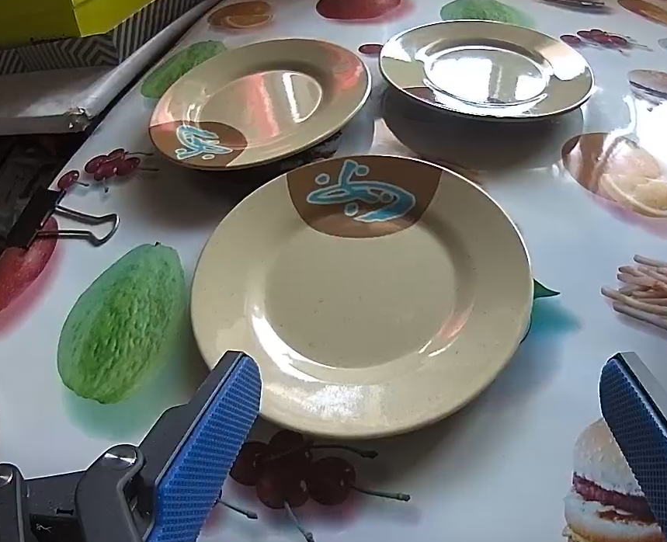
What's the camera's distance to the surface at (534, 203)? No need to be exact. Around 23 cm.
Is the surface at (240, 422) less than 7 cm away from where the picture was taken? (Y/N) N.
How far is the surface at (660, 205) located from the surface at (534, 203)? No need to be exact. Around 8 cm.
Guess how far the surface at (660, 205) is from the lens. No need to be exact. Around 22 cm.
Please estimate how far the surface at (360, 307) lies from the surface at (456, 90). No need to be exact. Around 17 cm.
